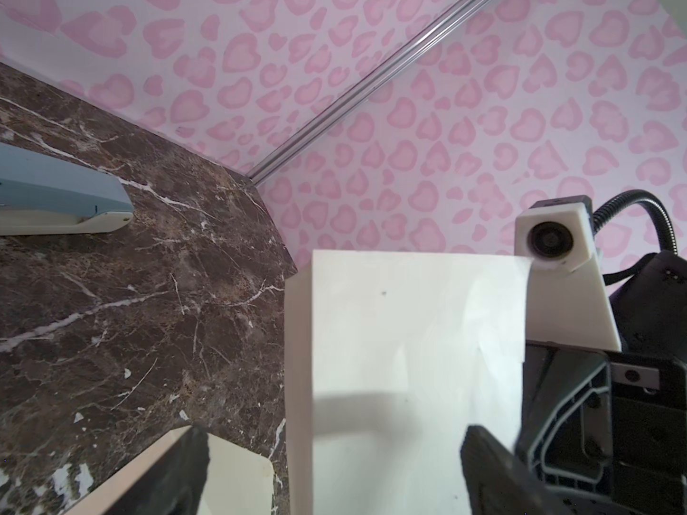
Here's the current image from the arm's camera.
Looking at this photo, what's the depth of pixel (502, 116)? The camera is 74.9 centimetres from pixel (502, 116).
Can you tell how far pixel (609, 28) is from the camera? Estimated at 70.1 centimetres.
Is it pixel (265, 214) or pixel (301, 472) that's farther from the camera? That would be pixel (265, 214).
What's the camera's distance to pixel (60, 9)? The camera is 35.8 centimetres from pixel (60, 9).
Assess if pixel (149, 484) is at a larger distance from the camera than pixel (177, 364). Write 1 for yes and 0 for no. 0
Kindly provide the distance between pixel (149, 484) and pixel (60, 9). It's about 51.2 centimetres.
